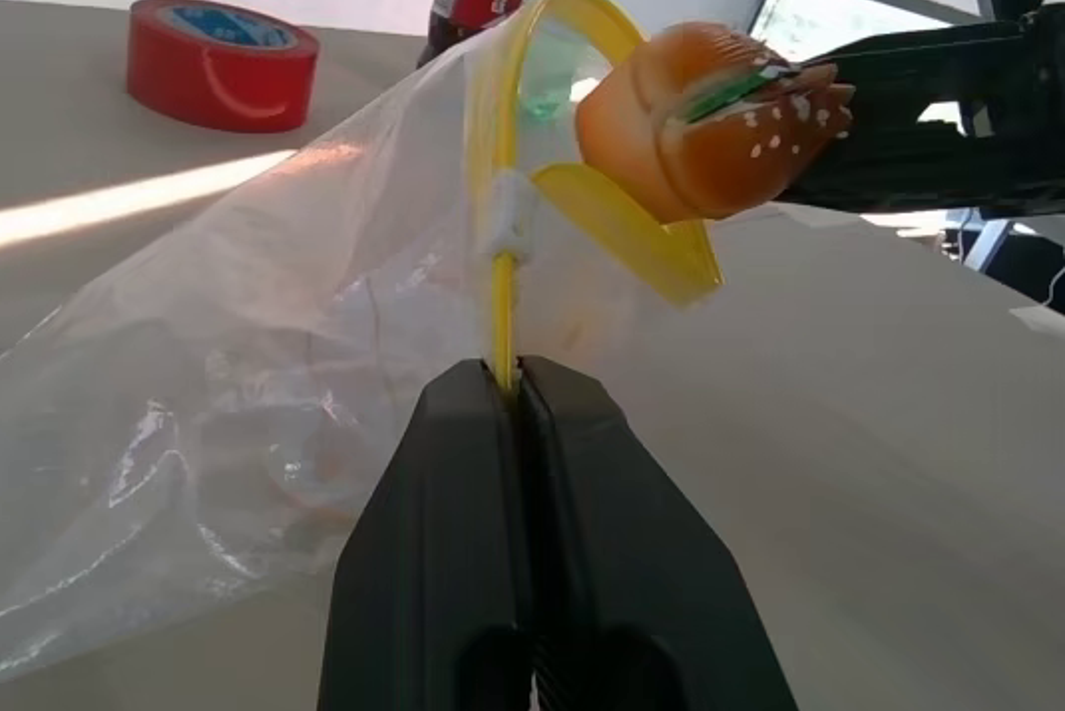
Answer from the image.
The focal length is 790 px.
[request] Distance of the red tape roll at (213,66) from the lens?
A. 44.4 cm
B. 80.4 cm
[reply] A.
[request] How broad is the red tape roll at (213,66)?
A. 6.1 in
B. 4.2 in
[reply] B.
